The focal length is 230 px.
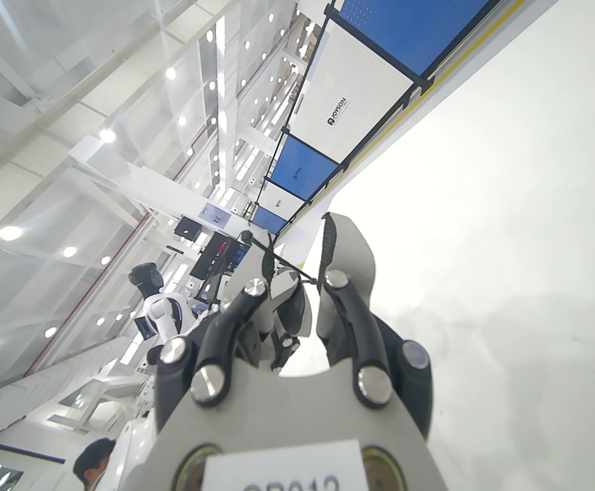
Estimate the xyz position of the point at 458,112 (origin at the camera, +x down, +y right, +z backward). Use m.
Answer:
(-0.193, 0.234, -0.304)

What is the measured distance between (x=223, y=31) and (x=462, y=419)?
7.559 metres

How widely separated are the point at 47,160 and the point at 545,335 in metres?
6.195

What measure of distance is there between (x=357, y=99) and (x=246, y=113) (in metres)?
5.191

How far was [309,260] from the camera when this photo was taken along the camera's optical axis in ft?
2.065

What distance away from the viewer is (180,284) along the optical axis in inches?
241.34

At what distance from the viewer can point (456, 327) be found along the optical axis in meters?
0.180

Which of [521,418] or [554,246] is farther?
[554,246]

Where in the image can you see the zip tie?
(291, 267)

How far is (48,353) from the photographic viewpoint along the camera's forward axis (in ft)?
16.248

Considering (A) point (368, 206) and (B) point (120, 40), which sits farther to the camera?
(B) point (120, 40)

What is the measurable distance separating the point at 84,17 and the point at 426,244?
6.778 meters

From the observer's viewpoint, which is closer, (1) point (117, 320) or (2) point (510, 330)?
(2) point (510, 330)

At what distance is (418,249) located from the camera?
0.257m

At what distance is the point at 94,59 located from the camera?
4190mm

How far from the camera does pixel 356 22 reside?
5.532ft

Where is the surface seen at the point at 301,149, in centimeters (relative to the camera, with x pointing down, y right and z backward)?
(-141.2, 8.5, -310.6)

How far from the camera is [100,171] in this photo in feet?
14.116
